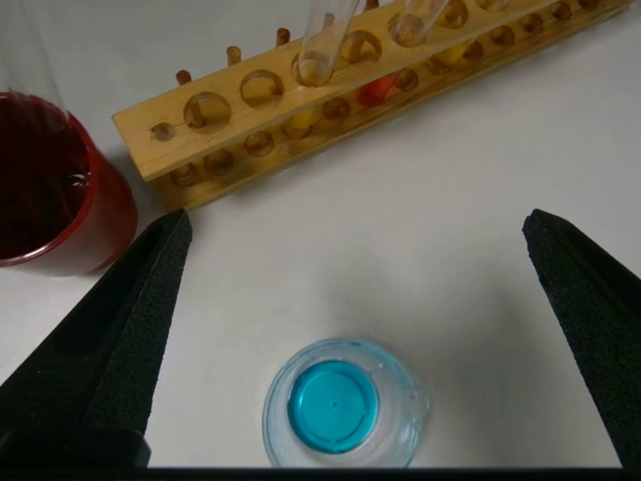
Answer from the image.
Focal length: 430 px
the rack @ (238,116) distance from lens	21 cm.
distance from camera to the container @ (398,401)	28 cm.
foreground pick, the dark red cup @ (101,214) vs pixel (412,436)	The dark red cup @ (101,214).
Distance (the rack @ (238,116), the dark red cup @ (101,214))	8 cm.
